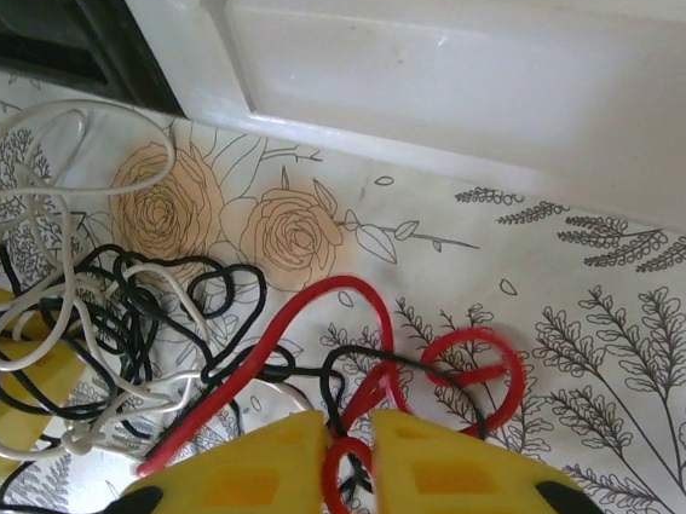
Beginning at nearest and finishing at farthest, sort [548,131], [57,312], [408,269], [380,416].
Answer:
[548,131]
[380,416]
[408,269]
[57,312]

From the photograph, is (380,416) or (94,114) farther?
(94,114)

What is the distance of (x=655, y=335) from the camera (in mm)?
93

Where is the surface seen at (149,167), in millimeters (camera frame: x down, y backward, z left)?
(-25, -132, 55)

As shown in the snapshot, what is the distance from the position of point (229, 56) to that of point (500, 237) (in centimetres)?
6.5

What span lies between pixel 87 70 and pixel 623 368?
0.121m

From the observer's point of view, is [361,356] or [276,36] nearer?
[276,36]

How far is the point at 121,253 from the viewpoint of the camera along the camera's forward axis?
13.9cm

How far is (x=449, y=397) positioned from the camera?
0.358ft

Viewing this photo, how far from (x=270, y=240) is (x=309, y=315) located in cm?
2.1

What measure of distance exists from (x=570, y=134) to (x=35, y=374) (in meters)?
0.138

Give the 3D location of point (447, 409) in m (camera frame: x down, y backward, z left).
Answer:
(0.035, -0.110, -0.024)

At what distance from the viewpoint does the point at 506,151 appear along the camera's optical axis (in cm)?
6.6

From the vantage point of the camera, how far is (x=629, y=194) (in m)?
0.064

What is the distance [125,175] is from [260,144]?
0.150 feet

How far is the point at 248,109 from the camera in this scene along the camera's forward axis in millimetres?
78

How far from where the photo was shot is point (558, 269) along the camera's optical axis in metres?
0.098

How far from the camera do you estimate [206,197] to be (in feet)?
0.415

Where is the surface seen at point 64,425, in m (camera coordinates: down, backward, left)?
(0.055, -0.153, 0.091)

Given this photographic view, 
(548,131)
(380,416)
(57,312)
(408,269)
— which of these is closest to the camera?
(548,131)

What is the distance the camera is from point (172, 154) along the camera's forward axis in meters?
0.128

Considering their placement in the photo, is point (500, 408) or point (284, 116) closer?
point (284, 116)

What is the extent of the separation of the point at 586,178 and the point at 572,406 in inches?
2.26
